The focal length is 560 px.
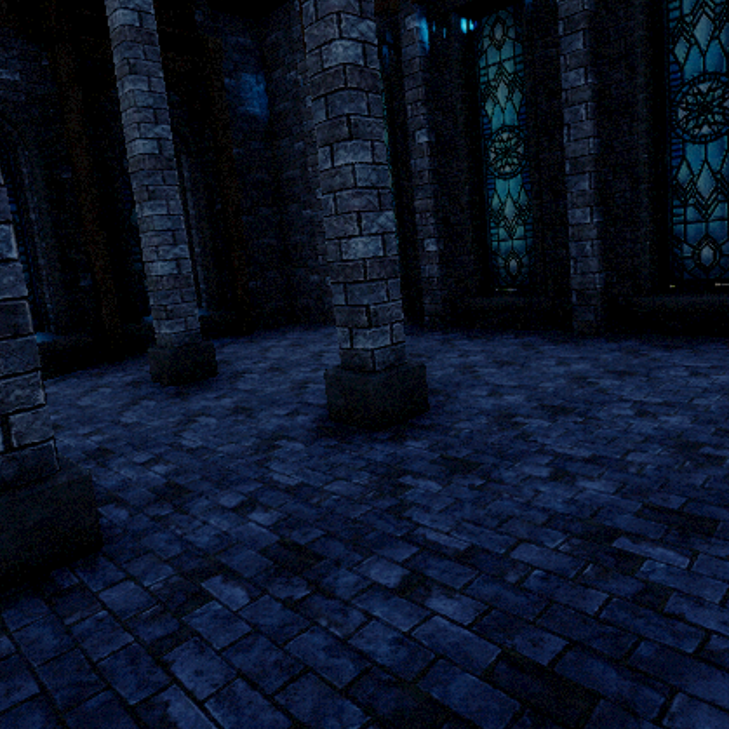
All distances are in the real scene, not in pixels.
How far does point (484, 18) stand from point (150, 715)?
10216mm

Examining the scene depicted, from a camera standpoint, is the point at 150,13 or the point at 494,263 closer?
the point at 150,13

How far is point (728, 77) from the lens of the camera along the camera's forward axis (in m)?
6.77

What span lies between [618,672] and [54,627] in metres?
2.49

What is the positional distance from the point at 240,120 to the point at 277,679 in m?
12.4

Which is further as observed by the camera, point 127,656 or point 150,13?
point 150,13

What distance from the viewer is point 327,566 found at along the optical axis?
9.84 ft

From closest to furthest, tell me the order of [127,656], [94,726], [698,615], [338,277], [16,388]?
[94,726] → [698,615] → [127,656] → [16,388] → [338,277]

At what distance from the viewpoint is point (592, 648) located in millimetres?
2219

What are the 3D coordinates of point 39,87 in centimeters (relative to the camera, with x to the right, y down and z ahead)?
(-570, -490, 966)

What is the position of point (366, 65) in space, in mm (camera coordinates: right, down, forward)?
(22, -2606, 4662)

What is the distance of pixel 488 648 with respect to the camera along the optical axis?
229 centimetres

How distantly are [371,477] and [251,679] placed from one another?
190cm

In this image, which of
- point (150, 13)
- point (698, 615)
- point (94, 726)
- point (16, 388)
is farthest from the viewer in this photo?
point (150, 13)

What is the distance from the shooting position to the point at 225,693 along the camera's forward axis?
223cm

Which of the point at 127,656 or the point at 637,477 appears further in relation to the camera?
the point at 637,477

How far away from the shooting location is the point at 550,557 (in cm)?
284

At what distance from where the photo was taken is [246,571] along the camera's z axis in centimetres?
304

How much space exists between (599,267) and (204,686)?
7619mm

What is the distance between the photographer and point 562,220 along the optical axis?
8.53m

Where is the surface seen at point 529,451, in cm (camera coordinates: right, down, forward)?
(125, 64, 421)

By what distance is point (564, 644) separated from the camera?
2256 millimetres

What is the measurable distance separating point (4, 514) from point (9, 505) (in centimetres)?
5
